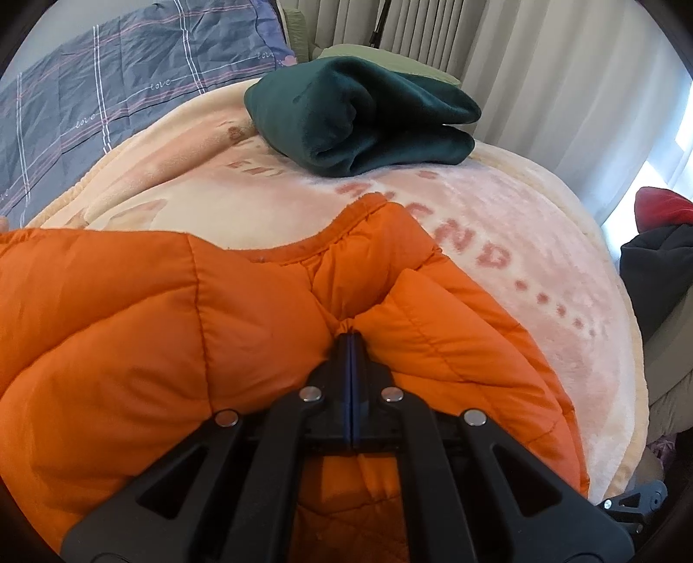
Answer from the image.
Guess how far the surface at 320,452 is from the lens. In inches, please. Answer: 3 in.
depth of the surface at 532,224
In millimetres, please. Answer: 216 mm.
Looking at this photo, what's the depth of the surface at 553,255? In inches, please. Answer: 8 in.
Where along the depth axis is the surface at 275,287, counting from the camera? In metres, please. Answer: 0.10 m.
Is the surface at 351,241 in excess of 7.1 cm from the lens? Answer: Yes.
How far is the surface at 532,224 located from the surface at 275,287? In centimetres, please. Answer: 25 cm.
